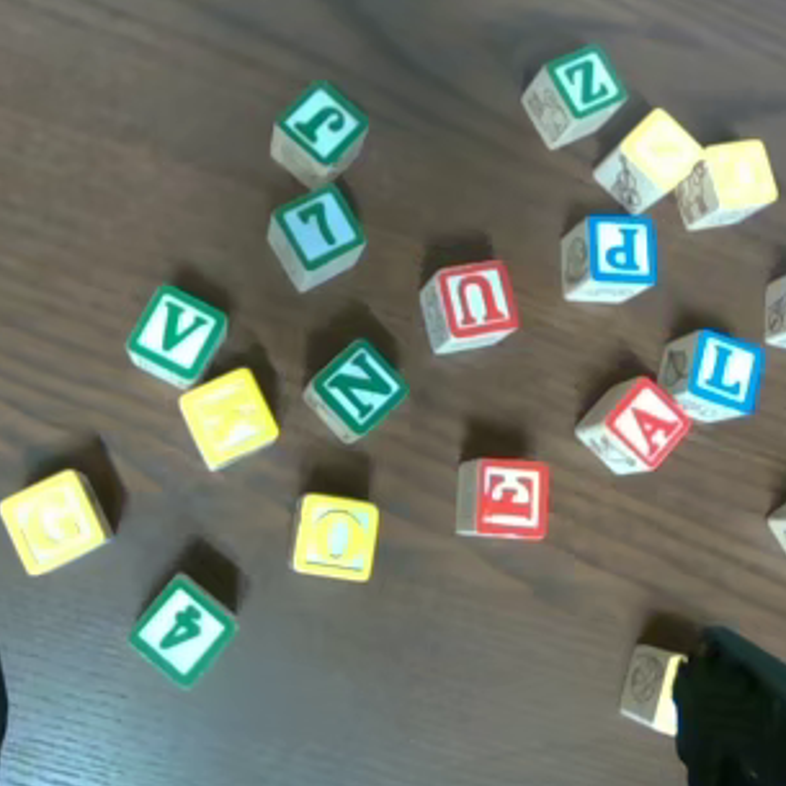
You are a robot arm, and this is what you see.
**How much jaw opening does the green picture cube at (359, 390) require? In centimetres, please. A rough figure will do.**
3 centimetres.

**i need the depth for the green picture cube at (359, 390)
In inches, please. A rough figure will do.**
13 inches.

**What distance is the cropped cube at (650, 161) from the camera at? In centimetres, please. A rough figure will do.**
37 centimetres.

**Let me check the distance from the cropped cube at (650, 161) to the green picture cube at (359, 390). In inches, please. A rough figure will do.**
7 inches.

